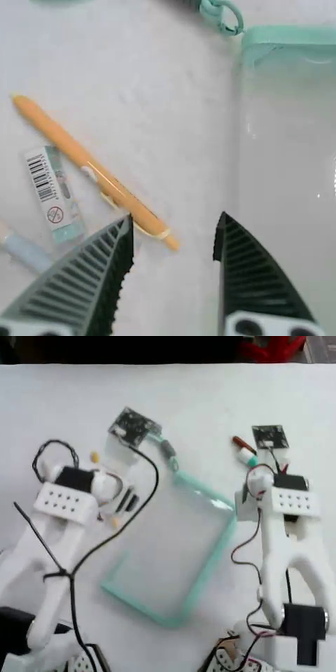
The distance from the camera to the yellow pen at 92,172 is 20 centimetres.
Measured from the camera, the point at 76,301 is 8 centimetres away.
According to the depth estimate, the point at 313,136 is 19 centimetres from the camera.
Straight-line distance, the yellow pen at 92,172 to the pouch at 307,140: 13 centimetres.
